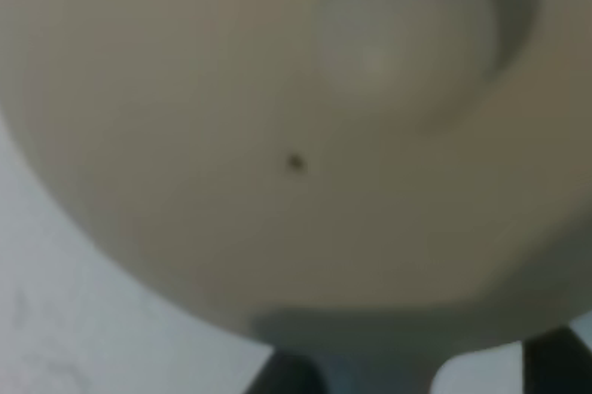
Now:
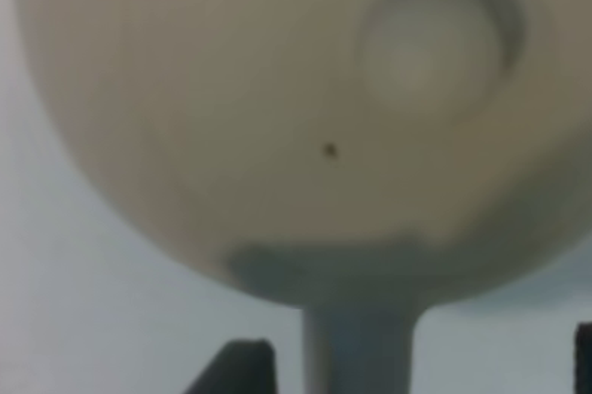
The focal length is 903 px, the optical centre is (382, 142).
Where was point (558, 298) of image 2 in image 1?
out of view
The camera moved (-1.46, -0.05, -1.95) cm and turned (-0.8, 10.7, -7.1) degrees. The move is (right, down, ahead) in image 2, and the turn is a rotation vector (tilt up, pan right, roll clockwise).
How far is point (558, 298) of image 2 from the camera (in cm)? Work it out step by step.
In image 1: out of view, so can't triangulate
Depth ≈ 18.9 cm
